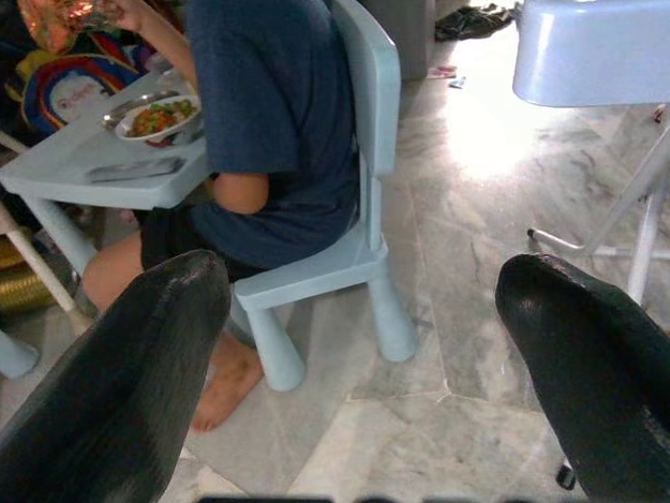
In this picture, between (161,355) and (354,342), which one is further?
(354,342)

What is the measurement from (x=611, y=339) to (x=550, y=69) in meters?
0.16

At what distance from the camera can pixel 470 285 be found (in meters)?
1.03

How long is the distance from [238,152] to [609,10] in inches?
17.59

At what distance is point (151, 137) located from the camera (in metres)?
0.77

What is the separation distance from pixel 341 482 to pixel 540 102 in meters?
0.76

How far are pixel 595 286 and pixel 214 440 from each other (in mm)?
933

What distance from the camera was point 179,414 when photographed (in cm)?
7.6

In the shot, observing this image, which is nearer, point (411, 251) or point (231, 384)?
point (231, 384)

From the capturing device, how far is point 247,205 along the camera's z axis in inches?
24.66

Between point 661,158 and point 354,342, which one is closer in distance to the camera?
point 661,158

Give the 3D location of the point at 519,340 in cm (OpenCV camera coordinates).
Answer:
(4.0, 1.9, 9.4)

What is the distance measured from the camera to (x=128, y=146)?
2.862 ft

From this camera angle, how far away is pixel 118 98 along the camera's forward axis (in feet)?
3.70

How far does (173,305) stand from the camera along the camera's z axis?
72 millimetres

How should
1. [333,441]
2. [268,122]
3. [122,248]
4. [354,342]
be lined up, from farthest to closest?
1. [354,342]
2. [333,441]
3. [122,248]
4. [268,122]

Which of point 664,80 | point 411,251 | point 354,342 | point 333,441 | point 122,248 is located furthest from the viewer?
point 411,251

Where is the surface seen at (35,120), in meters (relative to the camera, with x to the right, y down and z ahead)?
(-0.847, -0.371, 1.244)

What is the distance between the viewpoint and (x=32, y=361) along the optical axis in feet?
3.66

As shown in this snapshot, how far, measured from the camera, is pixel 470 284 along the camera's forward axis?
1.03 meters

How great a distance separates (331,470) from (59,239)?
31.80 inches

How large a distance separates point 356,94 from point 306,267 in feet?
0.98

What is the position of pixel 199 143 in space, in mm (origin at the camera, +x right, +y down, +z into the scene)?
(-252, -203, 821)
